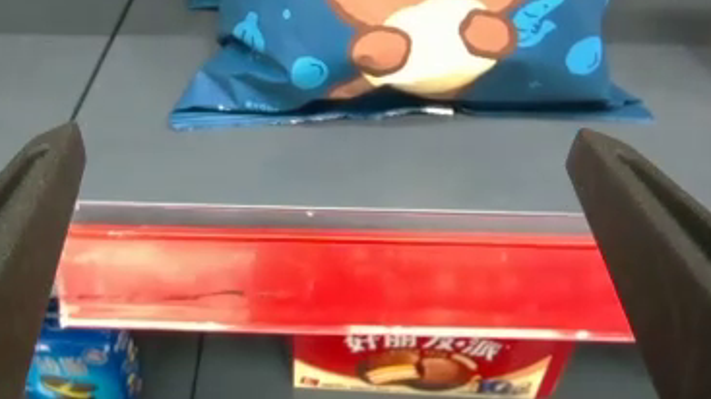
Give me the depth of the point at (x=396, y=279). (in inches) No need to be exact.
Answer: 10
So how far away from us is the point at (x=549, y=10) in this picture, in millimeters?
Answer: 261
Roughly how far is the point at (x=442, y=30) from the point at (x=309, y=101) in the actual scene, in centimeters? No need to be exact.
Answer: 6
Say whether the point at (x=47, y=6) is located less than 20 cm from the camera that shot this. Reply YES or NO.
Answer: NO
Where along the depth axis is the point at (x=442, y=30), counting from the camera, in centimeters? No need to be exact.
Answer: 25
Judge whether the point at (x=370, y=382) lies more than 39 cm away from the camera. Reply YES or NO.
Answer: YES
